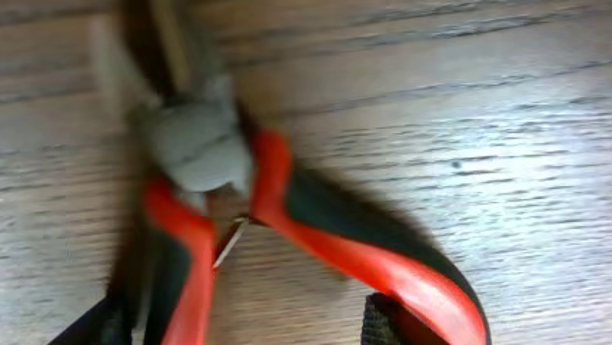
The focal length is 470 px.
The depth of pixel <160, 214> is 0.076 meters.
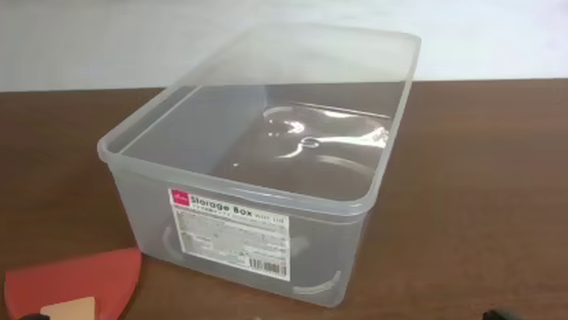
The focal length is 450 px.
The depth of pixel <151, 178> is 0.269 meters.
